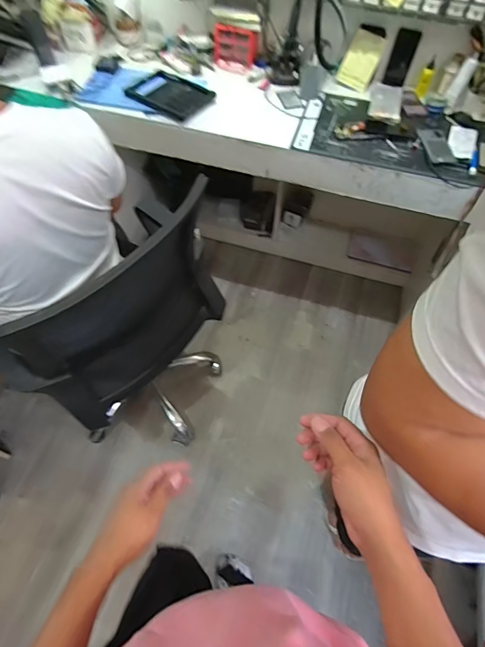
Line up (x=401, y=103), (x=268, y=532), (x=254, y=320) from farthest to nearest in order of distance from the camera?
(x=254, y=320) → (x=268, y=532) → (x=401, y=103)

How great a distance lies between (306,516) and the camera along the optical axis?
1291mm

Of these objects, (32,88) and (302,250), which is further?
(302,250)

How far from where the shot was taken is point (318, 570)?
1.229 meters

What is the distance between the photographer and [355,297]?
1.757 metres

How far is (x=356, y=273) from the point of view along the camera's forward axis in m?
1.784

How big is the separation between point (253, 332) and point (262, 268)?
1.113 ft

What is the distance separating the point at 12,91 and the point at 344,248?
1.400m

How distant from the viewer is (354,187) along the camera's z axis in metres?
1.147

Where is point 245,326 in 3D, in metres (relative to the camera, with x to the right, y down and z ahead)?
(0.015, 0.013, 1.709)

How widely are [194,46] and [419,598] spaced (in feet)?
5.049

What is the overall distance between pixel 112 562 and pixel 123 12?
5.168 ft

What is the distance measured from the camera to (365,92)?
4.044ft

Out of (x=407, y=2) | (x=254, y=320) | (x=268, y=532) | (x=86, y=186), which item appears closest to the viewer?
(x=86, y=186)

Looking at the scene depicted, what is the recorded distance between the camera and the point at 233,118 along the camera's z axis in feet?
3.805

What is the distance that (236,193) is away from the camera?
1803mm

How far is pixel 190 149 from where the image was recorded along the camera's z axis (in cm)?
118.2

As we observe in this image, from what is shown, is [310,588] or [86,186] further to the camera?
[310,588]

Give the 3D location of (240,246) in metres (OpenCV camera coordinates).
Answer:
(-0.011, -0.373, 1.869)

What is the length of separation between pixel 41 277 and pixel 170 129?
636 mm

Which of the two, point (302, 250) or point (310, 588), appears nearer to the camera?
point (310, 588)

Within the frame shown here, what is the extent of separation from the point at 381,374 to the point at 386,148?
0.940 m

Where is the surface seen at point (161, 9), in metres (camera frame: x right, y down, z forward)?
(-0.275, -1.063, 1.306)
